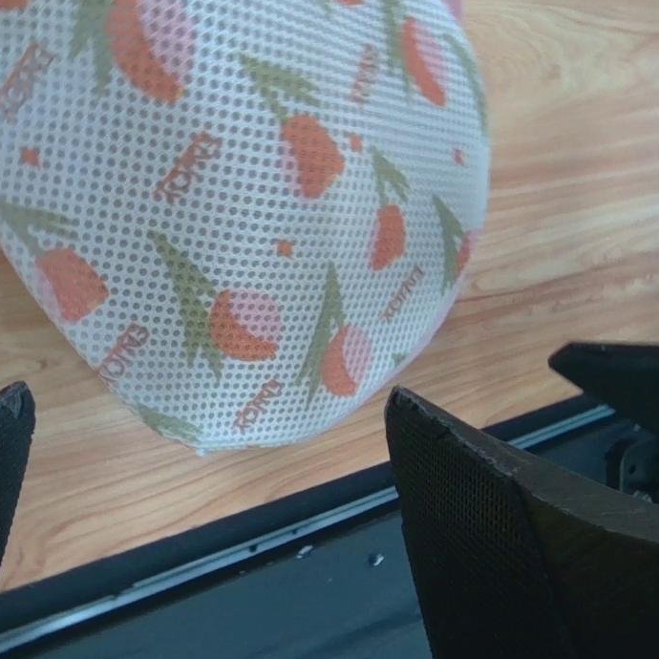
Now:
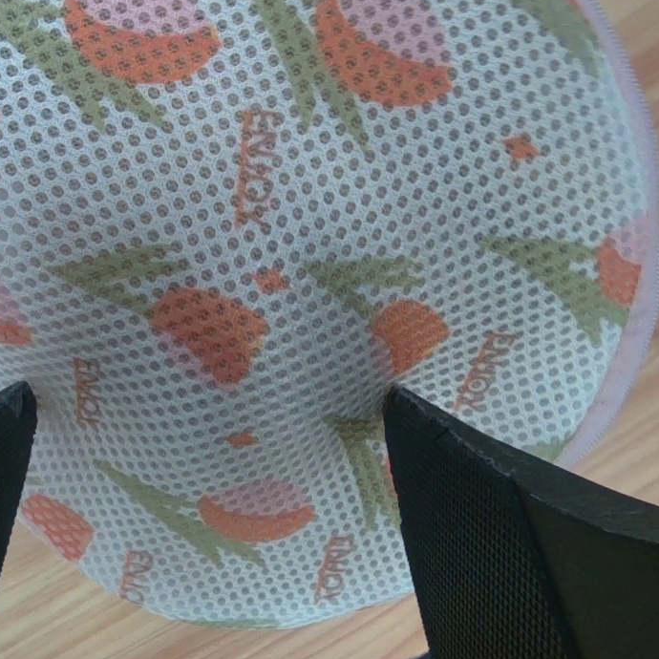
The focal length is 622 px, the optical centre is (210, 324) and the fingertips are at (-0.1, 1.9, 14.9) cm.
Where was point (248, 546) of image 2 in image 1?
[219, 357]
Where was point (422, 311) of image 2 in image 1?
[399, 220]
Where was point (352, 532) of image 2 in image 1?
[285, 382]
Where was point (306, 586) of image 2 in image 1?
[233, 411]
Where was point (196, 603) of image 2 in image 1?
[160, 391]
